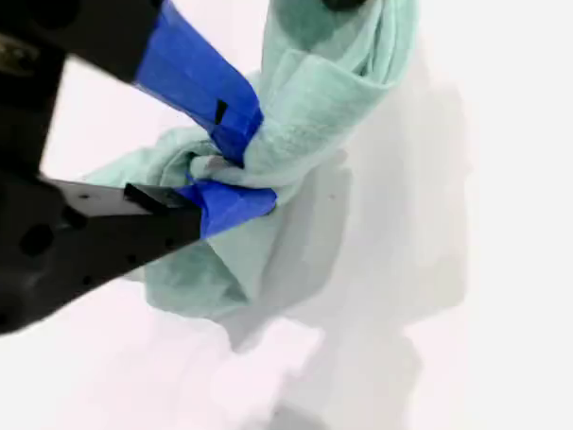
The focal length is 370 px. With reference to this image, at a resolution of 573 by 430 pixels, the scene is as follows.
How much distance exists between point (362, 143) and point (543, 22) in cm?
7.3

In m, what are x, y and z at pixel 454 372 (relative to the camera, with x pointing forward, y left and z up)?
(0.120, -0.055, -0.052)

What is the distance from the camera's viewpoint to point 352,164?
0.517ft

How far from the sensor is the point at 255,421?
158 mm

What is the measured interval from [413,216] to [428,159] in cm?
2.3

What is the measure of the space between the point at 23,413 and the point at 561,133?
0.351 metres

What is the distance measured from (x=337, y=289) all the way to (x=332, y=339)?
0.065 feet

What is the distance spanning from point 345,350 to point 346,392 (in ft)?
0.050

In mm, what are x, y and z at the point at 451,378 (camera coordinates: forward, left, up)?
(120, -54, -53)

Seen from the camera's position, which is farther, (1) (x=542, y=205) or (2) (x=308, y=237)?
(2) (x=308, y=237)

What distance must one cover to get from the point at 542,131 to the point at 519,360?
0.073 meters

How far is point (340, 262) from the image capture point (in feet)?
0.494

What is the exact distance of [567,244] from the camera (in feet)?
0.359

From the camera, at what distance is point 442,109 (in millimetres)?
141

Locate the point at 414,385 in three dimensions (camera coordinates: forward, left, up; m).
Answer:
(0.126, -0.044, -0.058)

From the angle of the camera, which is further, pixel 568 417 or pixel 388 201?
pixel 388 201

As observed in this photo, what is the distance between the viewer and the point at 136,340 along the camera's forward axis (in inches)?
8.36

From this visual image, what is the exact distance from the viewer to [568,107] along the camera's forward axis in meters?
0.118

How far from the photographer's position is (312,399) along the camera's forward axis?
0.146 meters

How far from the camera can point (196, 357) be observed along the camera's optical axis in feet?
0.605
